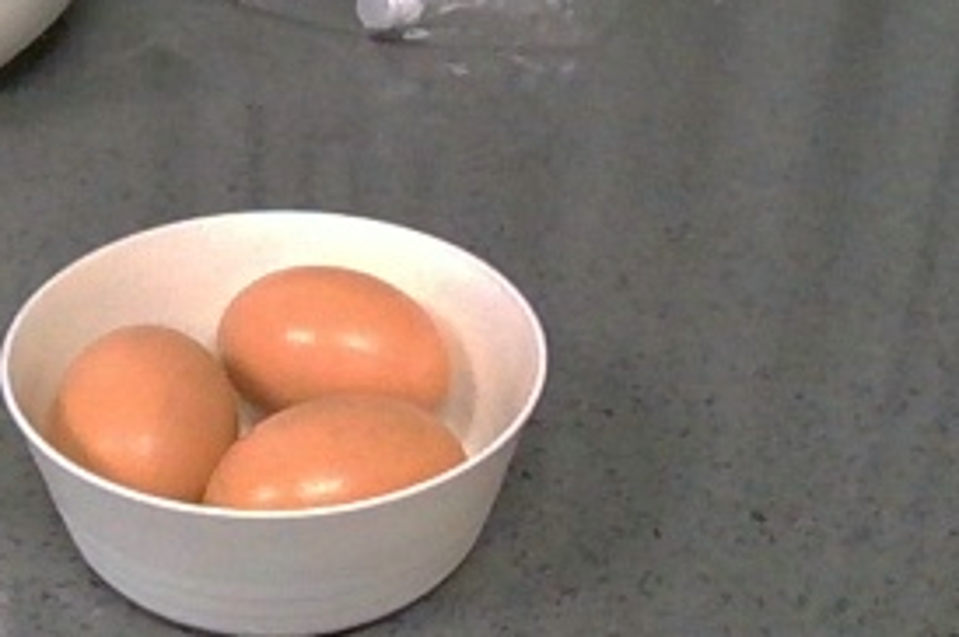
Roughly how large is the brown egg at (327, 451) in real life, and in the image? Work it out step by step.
Physical size ≈ 4.9 cm
Edge pixels: (214, 470), (449, 431)
Size in pixels = sqrt((449 - 214)^2 + (470 - 431)^2) = 238 px
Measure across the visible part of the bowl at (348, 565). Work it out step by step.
Physical size ≈ 10.8 cm
Edge pixels: (19, 425), (523, 425)
Size in pixels = 523 - 19 = 504 px
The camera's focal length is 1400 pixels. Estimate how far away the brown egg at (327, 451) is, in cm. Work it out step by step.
Distance from the camera = focal length * physical size / size in pixels = 1400 * 4.9 / 238 = 28.8 cm
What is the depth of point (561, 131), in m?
0.518
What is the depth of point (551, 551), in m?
0.316
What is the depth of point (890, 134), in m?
0.517
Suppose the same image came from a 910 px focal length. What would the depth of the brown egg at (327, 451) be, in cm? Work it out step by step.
Distance from the camera = focal length * physical size / size in pixels = 910 * 4.9 / 238 = 18.7 cm
